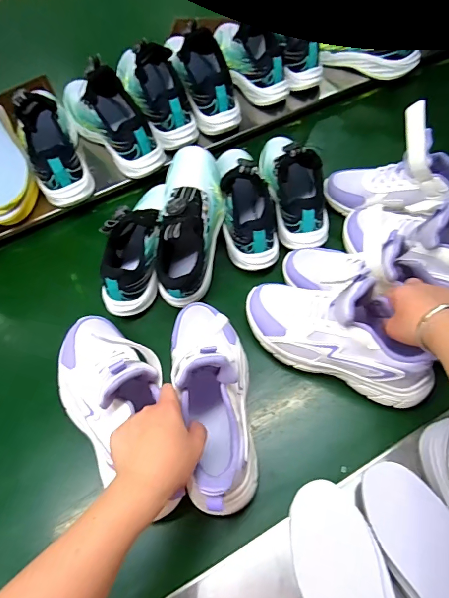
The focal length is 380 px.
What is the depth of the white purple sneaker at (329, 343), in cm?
45.0
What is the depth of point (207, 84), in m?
0.624
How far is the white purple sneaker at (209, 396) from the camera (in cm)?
43.7
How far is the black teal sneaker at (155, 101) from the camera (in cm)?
66.2
